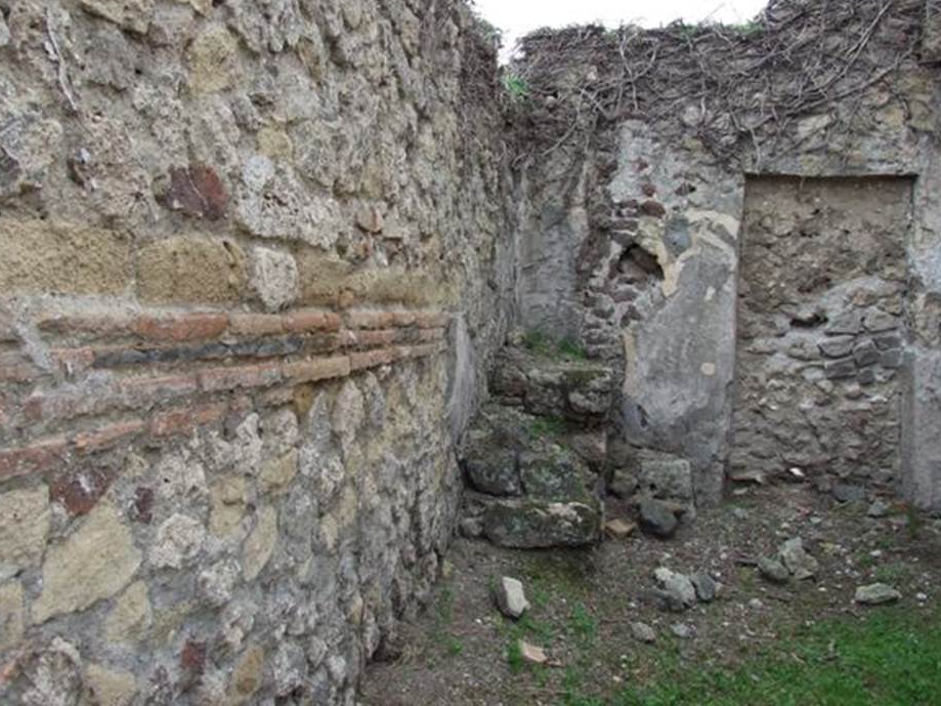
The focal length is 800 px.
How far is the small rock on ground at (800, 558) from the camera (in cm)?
444.1
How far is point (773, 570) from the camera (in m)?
4.34
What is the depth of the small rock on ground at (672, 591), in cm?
399.2
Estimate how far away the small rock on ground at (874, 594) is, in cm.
406.2
